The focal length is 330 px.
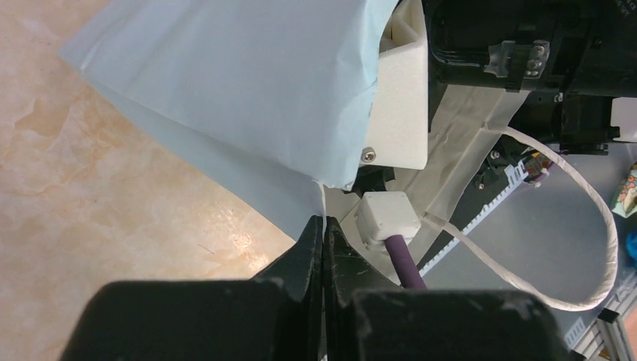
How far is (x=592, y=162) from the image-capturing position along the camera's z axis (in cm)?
61.7

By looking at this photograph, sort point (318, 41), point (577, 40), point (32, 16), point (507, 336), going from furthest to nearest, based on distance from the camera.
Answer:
point (32, 16), point (577, 40), point (318, 41), point (507, 336)

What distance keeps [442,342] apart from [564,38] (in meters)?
0.149

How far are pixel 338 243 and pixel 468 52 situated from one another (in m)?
0.106

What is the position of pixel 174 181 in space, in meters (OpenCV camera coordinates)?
(-0.153, 0.001, 0.332)

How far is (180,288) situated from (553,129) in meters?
0.551

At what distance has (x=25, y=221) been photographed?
28.5cm

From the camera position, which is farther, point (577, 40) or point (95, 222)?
point (95, 222)

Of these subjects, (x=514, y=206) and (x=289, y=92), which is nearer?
(x=289, y=92)

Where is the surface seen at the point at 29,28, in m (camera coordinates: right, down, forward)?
(-0.251, -0.130, 0.274)

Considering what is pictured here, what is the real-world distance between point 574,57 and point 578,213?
63.4 centimetres

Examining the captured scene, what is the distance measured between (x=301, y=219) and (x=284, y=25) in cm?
8.2

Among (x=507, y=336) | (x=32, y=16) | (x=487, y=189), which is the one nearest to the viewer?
(x=507, y=336)

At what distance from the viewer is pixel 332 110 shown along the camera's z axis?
0.101m

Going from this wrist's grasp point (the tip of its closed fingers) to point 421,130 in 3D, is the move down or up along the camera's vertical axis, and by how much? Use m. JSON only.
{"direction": "up", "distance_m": 0.037}

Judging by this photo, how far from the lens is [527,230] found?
0.560 m

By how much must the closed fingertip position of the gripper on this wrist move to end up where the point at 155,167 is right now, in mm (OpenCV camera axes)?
(-169, -33, 174)

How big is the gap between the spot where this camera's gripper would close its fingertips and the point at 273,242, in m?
0.245

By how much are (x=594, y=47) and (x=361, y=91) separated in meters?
0.101

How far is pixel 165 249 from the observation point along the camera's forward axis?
0.334m

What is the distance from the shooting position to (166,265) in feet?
1.103

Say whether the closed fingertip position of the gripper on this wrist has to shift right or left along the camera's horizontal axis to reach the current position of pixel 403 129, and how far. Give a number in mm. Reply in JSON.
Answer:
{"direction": "right", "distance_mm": 28}

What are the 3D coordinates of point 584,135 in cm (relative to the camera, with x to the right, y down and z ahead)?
(32.7, -5.6, 40.3)

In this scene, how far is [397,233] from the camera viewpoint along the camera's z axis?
0.395ft

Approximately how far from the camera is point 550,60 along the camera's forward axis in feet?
0.435

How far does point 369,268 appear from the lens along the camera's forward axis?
0.086 m

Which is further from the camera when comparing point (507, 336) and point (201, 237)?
point (201, 237)
